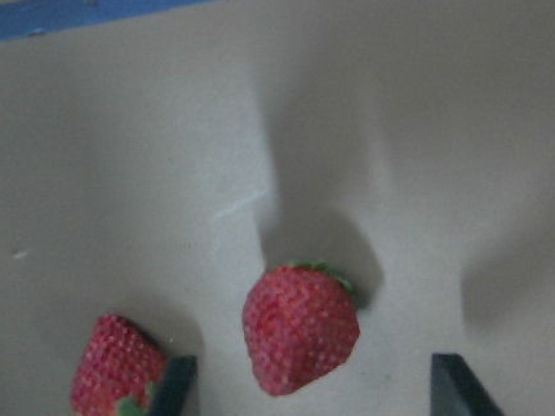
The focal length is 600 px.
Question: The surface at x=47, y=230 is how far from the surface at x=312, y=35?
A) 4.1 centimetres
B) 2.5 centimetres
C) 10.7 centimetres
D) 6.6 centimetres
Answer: C

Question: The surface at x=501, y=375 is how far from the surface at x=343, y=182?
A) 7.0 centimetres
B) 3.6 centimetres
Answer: A

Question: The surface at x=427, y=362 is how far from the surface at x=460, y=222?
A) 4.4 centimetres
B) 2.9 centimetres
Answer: A

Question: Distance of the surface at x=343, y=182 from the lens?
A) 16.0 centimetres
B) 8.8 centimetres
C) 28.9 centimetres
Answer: A

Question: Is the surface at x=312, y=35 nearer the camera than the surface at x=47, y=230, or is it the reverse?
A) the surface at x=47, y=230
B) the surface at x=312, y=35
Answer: B

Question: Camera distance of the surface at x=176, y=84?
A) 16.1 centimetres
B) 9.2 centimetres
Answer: A

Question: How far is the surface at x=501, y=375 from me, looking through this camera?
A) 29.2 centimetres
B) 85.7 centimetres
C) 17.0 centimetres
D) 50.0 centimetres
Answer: C

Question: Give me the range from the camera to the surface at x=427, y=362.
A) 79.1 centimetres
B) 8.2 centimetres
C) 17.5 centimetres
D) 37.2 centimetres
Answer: C

